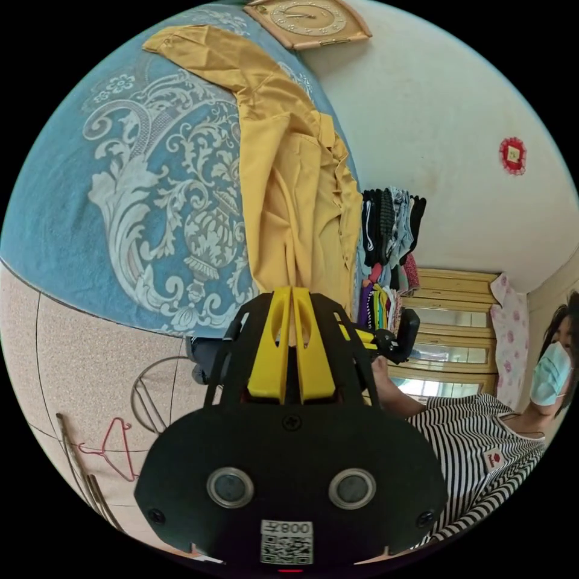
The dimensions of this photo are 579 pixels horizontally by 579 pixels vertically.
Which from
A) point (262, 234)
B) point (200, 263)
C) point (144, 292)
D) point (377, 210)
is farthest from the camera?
point (377, 210)

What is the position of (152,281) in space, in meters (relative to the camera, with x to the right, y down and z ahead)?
(-0.136, -0.013, 0.133)

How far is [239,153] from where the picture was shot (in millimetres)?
201

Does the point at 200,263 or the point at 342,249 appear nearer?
the point at 200,263

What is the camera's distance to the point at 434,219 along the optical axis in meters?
1.02

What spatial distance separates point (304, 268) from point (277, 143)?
0.22 metres

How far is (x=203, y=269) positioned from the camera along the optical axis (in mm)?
183

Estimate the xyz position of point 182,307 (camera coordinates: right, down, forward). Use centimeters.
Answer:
(-12.1, 1.4, 16.6)

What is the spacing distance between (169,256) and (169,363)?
766 mm

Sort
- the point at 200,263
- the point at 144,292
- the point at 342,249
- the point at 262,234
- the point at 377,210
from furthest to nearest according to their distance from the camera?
the point at 377,210 → the point at 342,249 → the point at 262,234 → the point at 200,263 → the point at 144,292

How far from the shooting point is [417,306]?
1619mm

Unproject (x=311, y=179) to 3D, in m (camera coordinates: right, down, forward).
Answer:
(0.048, -0.267, 0.341)

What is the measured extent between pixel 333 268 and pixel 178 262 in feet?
1.61

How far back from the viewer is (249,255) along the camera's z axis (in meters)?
0.23

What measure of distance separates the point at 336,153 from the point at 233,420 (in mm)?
798

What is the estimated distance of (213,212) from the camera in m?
0.19

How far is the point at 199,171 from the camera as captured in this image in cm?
15.6

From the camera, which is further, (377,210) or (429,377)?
(429,377)

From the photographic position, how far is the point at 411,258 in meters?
1.37

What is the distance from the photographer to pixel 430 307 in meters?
1.53

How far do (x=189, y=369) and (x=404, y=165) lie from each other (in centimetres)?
171.5

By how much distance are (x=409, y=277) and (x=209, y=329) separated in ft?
5.42

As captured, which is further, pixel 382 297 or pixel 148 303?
pixel 382 297
